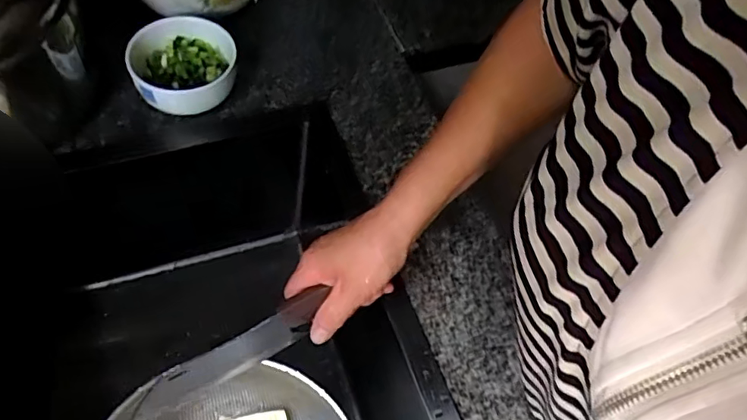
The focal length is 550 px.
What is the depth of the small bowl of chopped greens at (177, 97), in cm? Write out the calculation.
Opposite edges: (125, 66), (235, 66)
Actual span ~ 11.2 cm
Apparent span = 235 - 125 = 110 px
Distance from the camera = focal length * actual span / apparent span = 550 * 11.2 / 110 = 56.0 cm
